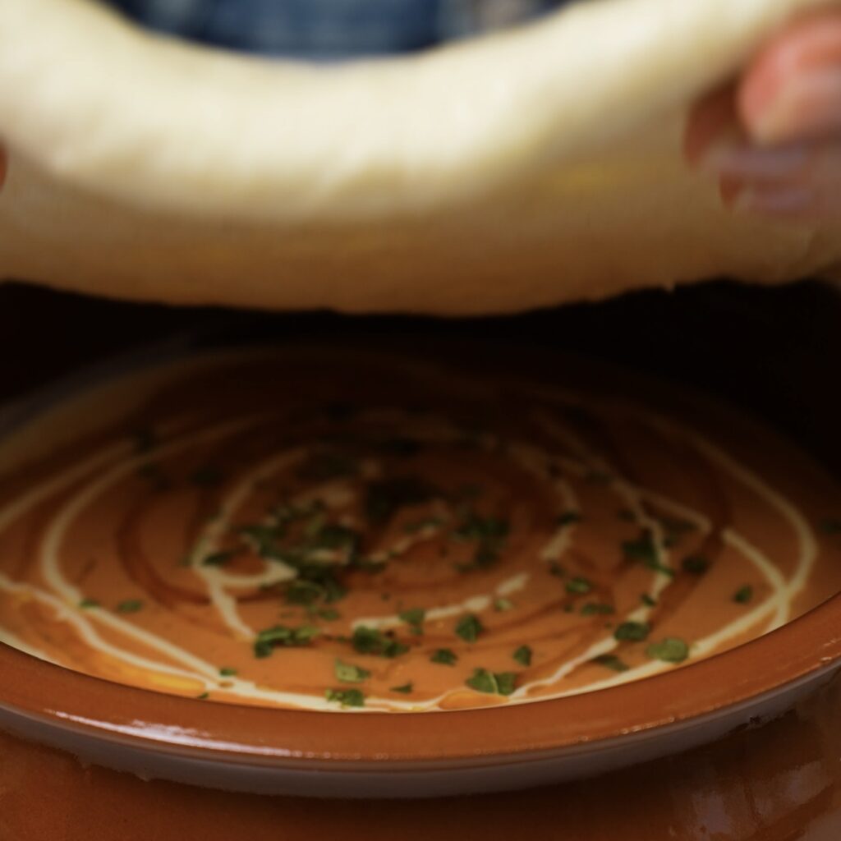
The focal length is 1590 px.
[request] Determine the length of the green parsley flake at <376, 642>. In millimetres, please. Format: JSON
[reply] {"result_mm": 10}
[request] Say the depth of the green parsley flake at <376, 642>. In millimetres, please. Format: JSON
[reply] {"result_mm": 281}
